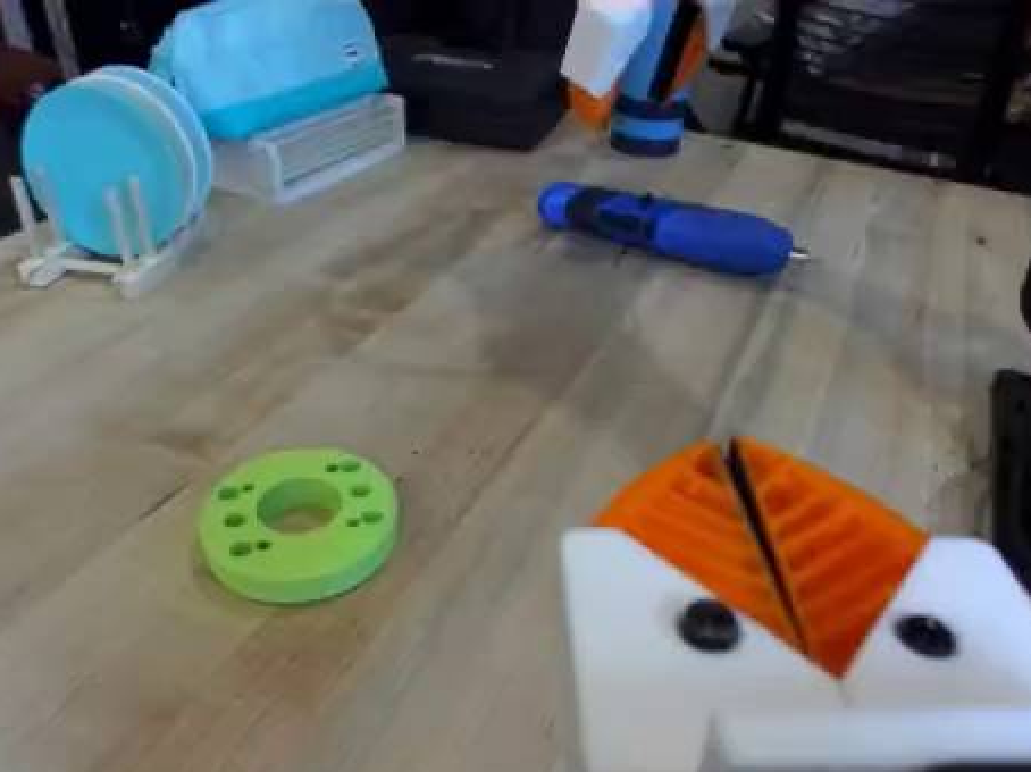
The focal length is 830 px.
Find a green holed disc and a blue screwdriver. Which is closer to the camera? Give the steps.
Green holed disc: pixel (298, 512), depth ≈ 40.9 cm
Blue screwdriver: pixel (727, 241), depth ≈ 64.0 cm
Depths: 40.9 < 64.0
Answer: green holed disc
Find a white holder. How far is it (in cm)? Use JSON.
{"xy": [146, 262], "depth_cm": 58.8}
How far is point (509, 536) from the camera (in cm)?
41.0
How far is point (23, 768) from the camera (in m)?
0.30
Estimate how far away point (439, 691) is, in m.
0.34
